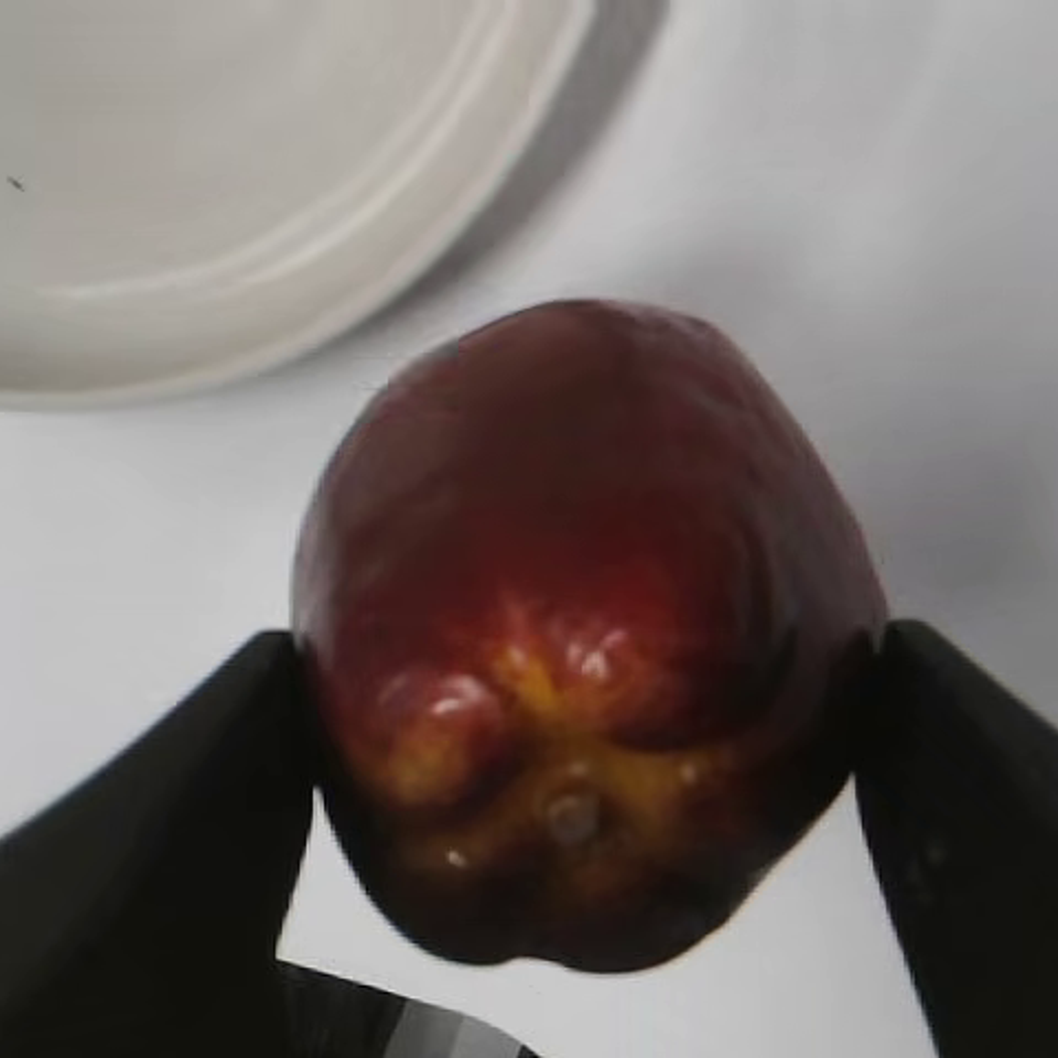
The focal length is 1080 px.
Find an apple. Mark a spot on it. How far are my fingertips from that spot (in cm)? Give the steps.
Where the fingertips would meet: at (593, 715), depth: about 12.1 cm
Apple: at (589, 576), depth: about 8.9 cm
Forward = object depth - fingertip depth = 8.9 - 12.1 = -3.2 cm
Right of the fingertips: about 0.0 cm
Down from the fingertips: about -1.8 cm
Straight-line distance = sqrt(forward^2 + right^2 + down^2) = sqrt((-3.2)^2 + 0.0^2 + (-1.8)^2) = 3.7 cm
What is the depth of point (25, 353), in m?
0.186
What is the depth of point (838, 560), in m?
0.111
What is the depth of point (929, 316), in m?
0.192
